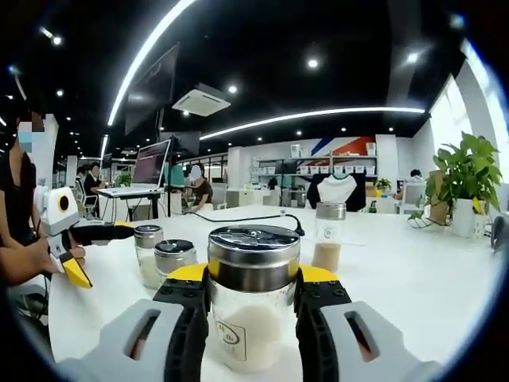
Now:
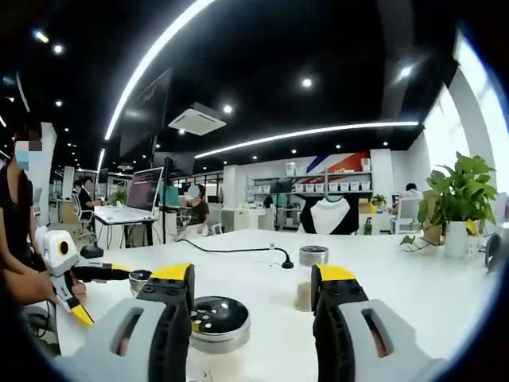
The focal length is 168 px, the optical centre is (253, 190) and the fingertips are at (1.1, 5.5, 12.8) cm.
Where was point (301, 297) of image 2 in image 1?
[320, 256]
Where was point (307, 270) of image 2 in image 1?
[323, 233]
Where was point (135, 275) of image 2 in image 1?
[141, 229]
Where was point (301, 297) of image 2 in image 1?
[321, 255]
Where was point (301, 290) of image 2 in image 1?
[321, 249]
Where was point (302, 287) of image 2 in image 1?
[322, 245]
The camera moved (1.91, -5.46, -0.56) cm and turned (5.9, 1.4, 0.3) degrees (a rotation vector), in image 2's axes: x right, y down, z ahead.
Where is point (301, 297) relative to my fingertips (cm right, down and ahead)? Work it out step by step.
Match in image 1: (320, 256)
Lens distortion: too large to triangulate
Estimated depth ≈ 25.2 cm
Right of the camera ≈ 8.7 cm
Down from the camera ≈ 19.3 cm
From the fingertips = (right, down, depth) − fingertips = (8.7, 19.3, 25.2) − (1.1, 5.5, 12.8) = (7.6, 13.8, 12.4) cm
Would closing now pinch that exact spot? no
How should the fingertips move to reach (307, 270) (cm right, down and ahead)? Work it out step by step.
Match in image 1: (323, 233)
Lens distortion: too large to triangulate
Estimated depth ≈ 25.1 cm
Right of the camera ≈ 9.2 cm
Down from the camera ≈ 13.6 cm
From the fingertips = (right, down, depth) − fingertips = (9.2, 13.6, 25.1) − (1.1, 5.5, 12.8) = (8.1, 8.1, 12.3) cm
Would closing now pinch that exact spot? no
